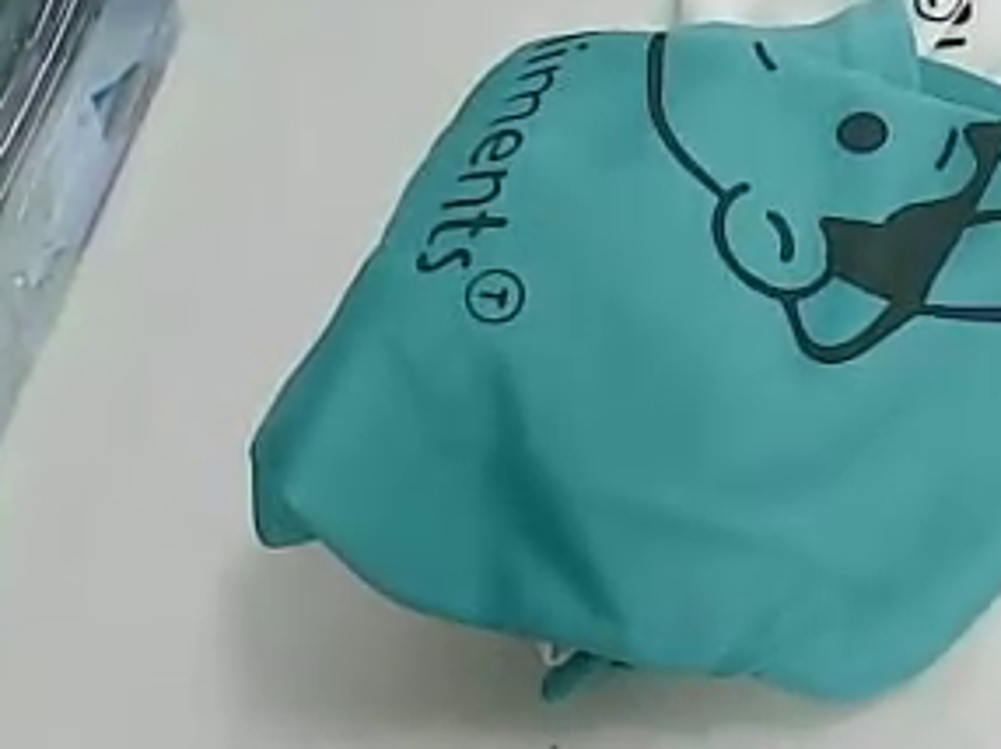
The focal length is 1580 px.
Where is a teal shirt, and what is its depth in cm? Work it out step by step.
Location: (743, 337)
Edges: (575, 648), (913, 35)
Size in the image = √((913 - 575)² + (648 - 35)²) = 700 px
Real size ≈ 14.8 cm
Depth = focal length × real size / size in the image = 1580 × 14.8 / 700 = 33.4 cm
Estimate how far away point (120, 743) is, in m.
0.407
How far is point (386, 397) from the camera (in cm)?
31.4
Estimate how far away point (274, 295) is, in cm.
44.6
